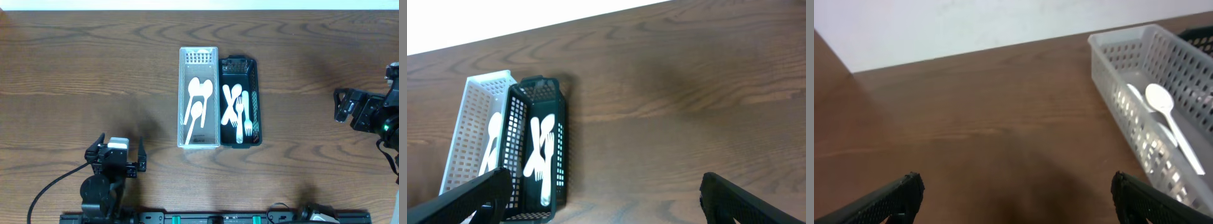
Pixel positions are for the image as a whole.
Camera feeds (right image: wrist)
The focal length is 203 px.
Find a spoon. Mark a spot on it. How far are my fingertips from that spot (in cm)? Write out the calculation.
Where the fingertips would meet: at (1012, 184), depth ~ 9.5 cm
Spoon: at (1163, 106), depth ~ 32.5 cm
Forward = object depth - fingertip depth = 32.5 - 9.5 = 23.0 cm
Right of the fingertips ~ 24.2 cm
Down from the fingertips ~ -4.3 cm
Straight-line distance = sqrt(forward**2 + right**2 + down**2) = sqrt(23.0**2 + 24.2**2 + (-4.3)**2) = 33.7 cm
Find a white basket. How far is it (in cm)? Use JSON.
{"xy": [1132, 93], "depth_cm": 25.3}
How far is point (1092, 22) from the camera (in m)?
0.577
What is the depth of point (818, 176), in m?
0.355
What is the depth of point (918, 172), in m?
0.325
